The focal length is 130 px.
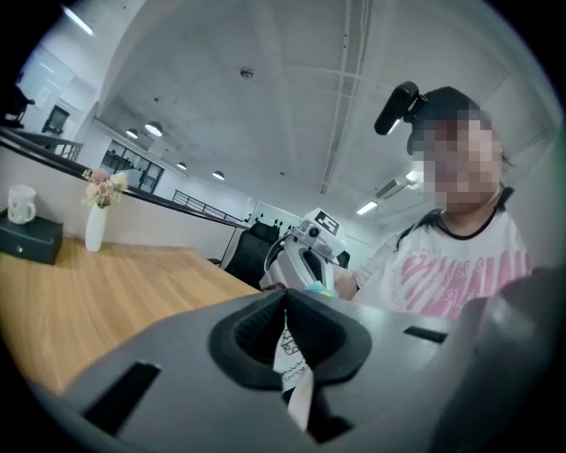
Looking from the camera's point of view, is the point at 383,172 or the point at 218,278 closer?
the point at 218,278

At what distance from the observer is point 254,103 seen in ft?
7.552

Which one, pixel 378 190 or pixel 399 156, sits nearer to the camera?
pixel 399 156

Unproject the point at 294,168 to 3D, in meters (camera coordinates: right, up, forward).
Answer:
(0.349, 1.892, 4.322)

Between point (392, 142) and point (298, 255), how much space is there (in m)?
3.087

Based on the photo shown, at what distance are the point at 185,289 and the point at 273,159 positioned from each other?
4.523 m

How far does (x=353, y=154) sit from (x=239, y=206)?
14.403 ft

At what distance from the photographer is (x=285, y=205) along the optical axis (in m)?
4.991

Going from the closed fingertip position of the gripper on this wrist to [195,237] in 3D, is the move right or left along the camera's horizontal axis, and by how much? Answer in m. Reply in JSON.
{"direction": "left", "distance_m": 0.670}

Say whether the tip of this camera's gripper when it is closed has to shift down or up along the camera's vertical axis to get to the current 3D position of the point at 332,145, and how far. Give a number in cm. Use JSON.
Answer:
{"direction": "up", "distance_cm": 185.1}

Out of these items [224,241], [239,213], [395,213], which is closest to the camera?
[224,241]

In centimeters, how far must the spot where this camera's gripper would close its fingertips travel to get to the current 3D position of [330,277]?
8.5

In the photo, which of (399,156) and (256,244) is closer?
(256,244)

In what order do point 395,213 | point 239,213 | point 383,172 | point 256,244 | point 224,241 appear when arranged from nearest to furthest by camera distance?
point 224,241
point 256,244
point 383,172
point 395,213
point 239,213

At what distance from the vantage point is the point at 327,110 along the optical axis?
1.961 meters

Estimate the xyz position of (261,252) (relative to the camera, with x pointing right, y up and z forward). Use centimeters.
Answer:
(-24.5, -31.2, 142.6)

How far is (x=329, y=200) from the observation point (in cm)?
497.8

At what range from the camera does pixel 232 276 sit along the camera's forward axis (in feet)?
2.503

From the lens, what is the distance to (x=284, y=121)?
2.601 m

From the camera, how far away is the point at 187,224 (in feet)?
2.570

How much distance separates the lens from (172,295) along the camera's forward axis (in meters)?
0.357

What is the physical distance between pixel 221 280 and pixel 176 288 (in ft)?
0.889

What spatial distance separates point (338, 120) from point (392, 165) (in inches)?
60.73

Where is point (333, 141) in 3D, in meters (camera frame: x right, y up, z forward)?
(1.096, 1.822, 2.544)

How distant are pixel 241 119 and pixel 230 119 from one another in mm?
395

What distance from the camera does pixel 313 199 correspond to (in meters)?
5.042

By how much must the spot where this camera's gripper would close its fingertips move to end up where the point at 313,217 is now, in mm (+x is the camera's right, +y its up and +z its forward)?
(45, 66, 122)
